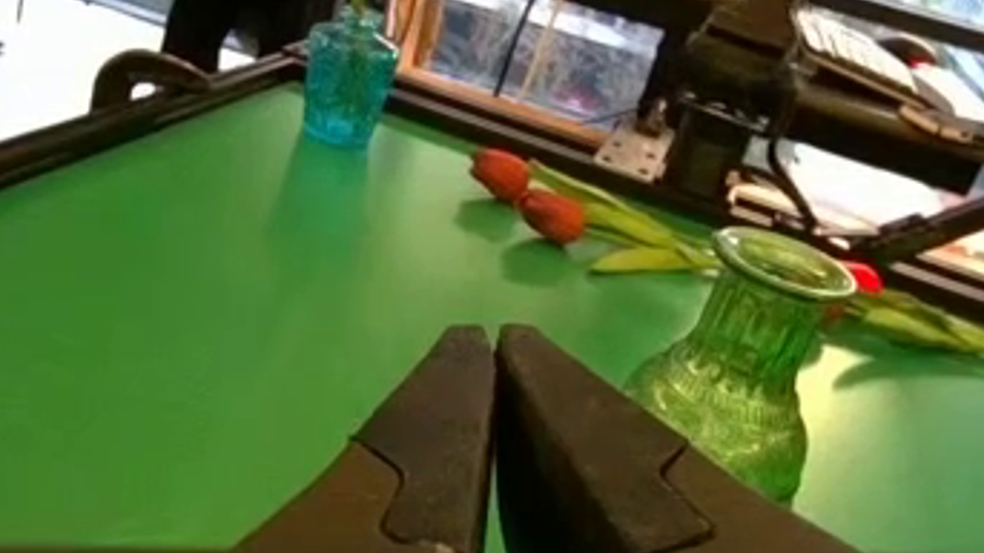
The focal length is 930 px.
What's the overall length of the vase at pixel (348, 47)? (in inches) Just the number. 4.1
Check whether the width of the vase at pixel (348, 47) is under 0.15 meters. Yes.
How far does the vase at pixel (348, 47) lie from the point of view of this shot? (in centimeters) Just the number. 71.0
